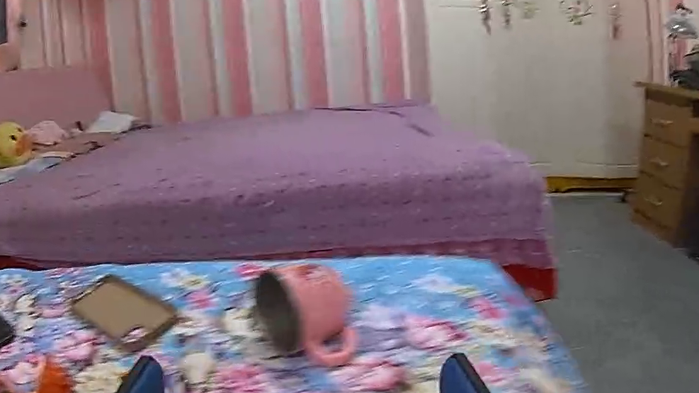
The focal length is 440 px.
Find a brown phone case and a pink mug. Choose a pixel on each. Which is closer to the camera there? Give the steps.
Brown phone case: at (115, 307), depth ≈ 46.7 cm
Pink mug: at (299, 301), depth ≈ 35.5 cm
Comparison: 35.5 < 46.7
Closer to the camera: pink mug
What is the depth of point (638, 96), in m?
2.034
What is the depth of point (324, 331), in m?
0.371
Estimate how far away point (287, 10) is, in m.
2.648
